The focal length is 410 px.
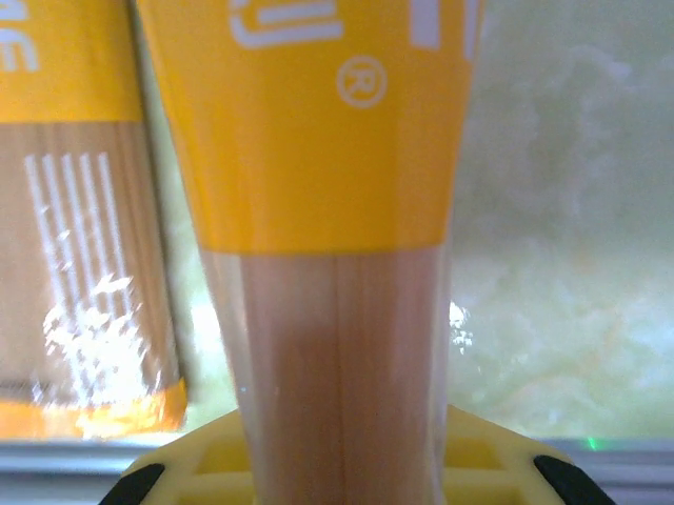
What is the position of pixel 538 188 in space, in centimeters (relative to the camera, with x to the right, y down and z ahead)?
(7.2, -2.3, 14.8)

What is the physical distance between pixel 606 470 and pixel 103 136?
23.9 centimetres

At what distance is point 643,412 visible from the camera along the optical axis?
0.166 m

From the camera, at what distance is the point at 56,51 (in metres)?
0.128

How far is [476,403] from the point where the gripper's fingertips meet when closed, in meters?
0.100

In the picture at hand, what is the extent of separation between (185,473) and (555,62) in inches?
6.20

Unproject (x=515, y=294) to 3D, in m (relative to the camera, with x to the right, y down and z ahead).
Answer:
(0.068, 0.016, 0.159)

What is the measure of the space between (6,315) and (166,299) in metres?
0.058

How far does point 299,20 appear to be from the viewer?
46 mm

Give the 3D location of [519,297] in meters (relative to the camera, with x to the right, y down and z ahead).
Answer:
(0.070, 0.017, 0.159)

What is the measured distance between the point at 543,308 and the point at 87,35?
187 millimetres

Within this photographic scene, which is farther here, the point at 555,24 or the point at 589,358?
the point at 589,358

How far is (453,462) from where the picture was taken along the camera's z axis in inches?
2.49

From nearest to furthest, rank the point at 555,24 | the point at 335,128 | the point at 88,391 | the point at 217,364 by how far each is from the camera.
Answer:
the point at 335,128
the point at 555,24
the point at 88,391
the point at 217,364

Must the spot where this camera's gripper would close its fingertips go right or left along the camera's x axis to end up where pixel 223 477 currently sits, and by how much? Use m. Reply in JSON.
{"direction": "left", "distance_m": 0.019}

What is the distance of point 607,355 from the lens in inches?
6.35

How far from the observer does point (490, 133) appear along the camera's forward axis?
145mm

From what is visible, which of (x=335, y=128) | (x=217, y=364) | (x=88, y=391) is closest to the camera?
(x=335, y=128)

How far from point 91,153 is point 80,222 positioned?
0.081ft

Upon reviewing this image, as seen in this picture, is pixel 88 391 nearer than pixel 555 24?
No

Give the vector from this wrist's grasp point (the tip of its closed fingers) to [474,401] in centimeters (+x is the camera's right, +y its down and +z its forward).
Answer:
(5.5, 2.6, 7.8)

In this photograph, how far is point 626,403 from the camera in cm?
16.6

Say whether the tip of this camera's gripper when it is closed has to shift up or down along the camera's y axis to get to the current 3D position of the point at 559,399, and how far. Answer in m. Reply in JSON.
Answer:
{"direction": "down", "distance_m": 0.024}

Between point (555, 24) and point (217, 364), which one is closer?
point (555, 24)

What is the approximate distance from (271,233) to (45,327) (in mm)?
147

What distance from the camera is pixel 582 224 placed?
150 millimetres

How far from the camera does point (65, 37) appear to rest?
128 millimetres
